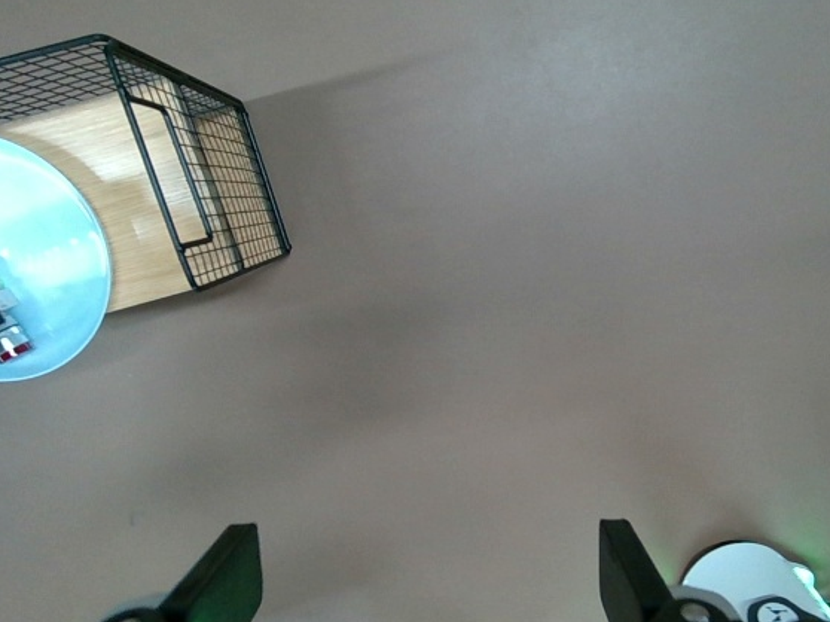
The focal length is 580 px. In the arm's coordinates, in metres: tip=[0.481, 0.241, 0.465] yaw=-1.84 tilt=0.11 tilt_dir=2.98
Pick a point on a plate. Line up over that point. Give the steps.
Plate: pixel (49, 255)
Going straight down, the gripper lands at: (448, 279)
Gap right in the picture ~ -0.305 m
Gap up in the picture ~ 0.052 m
Picture right, in the arm's axes = (cos(yaw), sin(yaw)) = (cos(-1.84), sin(-1.84)) = (-0.266, -0.964)
Picture up, in the arm's axes = (-sin(yaw), cos(yaw)) = (0.964, -0.266)
Move = gap right * picture right + gap up * picture up = -0.305 * (-0.266, -0.964) + 0.052 * (0.964, -0.266) = (0.131, 0.280) m
Target = tip + move = (0.481, 0.241) + (0.131, 0.280) = (0.612, 0.521) m
Distance to move = sqrt(0.131**2 + 0.280**2) = 0.309 m
Lined up before the move (within 0.02 m)? 0.309 >= 0.02, so no
